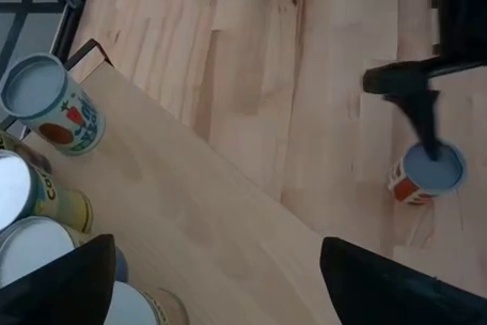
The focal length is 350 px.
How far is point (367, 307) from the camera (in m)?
0.085
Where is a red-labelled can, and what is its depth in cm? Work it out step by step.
Position in the image: (423, 178)
Opposite edges: (412, 145), (437, 195)
Size in pixels = √((437 - 412)² + (195 - 145)²) = 56 px
True size ≈ 6.1 cm
Depth = focal length · true size / size in pixels = 350 · 6.1 / 56 = 38.1 cm
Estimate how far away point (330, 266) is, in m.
0.103
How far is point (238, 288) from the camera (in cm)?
29.6
